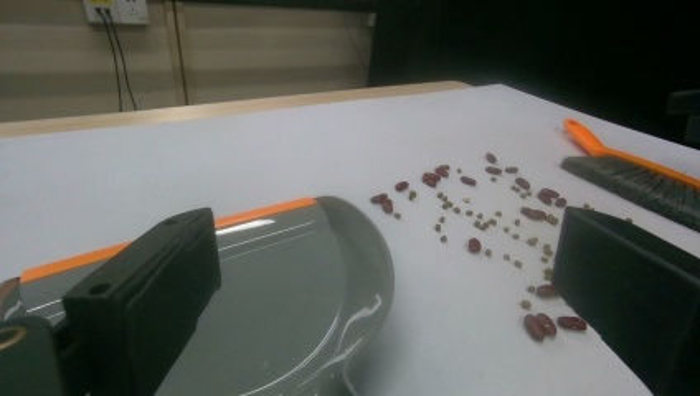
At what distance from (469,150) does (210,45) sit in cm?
127.4

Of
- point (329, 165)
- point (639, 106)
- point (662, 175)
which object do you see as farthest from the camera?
point (639, 106)

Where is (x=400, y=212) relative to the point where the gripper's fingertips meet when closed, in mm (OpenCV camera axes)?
(30, 4, 171)

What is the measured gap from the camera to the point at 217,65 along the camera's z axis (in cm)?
140.3

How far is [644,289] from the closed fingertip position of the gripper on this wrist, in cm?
6.6

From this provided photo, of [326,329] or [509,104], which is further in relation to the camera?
[509,104]

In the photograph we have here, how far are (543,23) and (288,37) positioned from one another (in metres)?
0.975

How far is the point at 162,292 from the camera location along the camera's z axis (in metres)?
0.065

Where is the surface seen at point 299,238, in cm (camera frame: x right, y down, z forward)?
(-3.4, 2.7, 23.9)

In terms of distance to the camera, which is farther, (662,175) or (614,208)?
(662,175)

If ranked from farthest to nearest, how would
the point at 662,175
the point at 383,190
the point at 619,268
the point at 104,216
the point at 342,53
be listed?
1. the point at 342,53
2. the point at 662,175
3. the point at 383,190
4. the point at 104,216
5. the point at 619,268

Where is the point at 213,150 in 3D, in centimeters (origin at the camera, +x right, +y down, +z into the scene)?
(-12.8, -4.4, 33.4)

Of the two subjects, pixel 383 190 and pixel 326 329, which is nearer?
pixel 326 329

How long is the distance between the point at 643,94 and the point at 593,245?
0.975m

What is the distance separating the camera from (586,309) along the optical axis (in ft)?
0.271

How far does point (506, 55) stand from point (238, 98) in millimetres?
1046

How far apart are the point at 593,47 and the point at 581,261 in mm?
1054

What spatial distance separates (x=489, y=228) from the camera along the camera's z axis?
279mm

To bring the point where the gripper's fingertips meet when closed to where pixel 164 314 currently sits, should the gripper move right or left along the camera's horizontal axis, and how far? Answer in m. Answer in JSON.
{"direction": "left", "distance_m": 0.044}

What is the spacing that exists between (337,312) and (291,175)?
150 mm

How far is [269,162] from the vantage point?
0.329 m

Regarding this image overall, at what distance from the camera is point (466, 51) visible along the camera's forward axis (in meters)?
1.339

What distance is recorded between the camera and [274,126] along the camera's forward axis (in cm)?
39.9

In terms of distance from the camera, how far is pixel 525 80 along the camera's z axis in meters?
1.083

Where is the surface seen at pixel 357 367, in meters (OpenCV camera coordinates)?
(0.003, 0.081, 0.171)

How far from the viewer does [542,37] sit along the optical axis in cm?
102.1

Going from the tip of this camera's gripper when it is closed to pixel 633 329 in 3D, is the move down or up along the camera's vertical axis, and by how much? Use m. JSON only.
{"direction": "down", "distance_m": 0.019}
